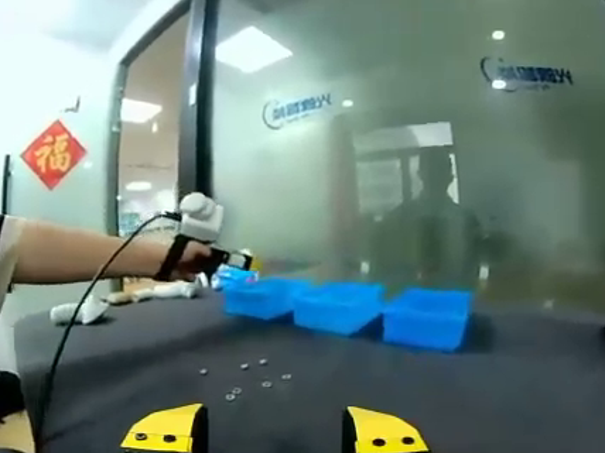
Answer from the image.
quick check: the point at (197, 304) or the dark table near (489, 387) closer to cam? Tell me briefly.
The dark table near (489, 387), I think.
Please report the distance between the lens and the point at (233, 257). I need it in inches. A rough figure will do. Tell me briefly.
Its depth is about 20 inches.
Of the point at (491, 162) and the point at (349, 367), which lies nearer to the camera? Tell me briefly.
The point at (349, 367) is closer to the camera.
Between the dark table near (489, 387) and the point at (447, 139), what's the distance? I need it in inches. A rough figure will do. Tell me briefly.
approx 21 inches
